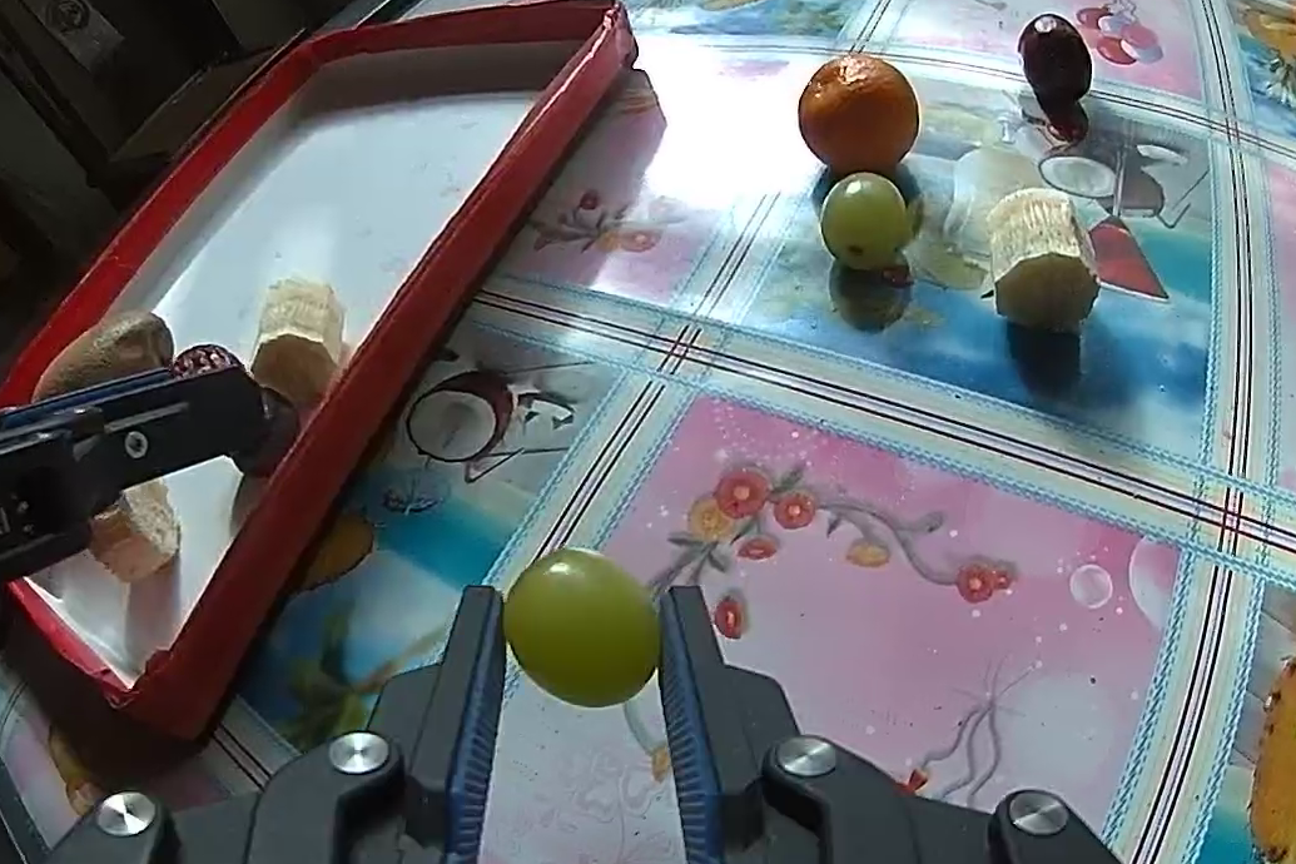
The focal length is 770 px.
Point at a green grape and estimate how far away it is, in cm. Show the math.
Position in the image: (581, 624)
Endpoints: (519, 578), (647, 680)
Size in pixels = √((647 - 519)² + (680 - 578)²) = 164 px
Actual size ≈ 2.5 cm
Distance = focal length × actual size / size in pixels = 770 × 2.5 / 164 = 11.7 cm
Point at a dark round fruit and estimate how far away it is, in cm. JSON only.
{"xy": [1054, 53], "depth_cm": 19.1}
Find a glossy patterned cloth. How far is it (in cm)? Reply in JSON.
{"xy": [1102, 574], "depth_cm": 12.8}
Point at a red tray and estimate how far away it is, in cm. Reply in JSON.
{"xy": [380, 160], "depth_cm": 30.6}
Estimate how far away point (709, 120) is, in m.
0.253
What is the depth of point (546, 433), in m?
0.196
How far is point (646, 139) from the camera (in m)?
0.259
